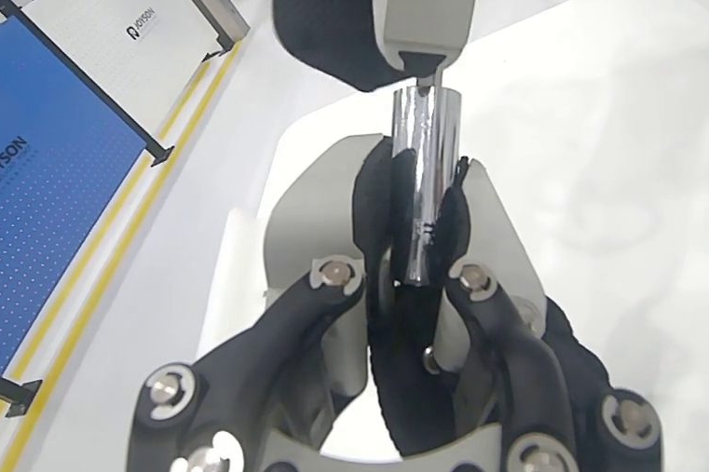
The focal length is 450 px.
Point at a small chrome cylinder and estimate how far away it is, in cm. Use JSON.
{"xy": [425, 111], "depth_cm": 11.6}
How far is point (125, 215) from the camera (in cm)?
246.1
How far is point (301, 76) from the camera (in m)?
2.618
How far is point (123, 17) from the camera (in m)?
2.871
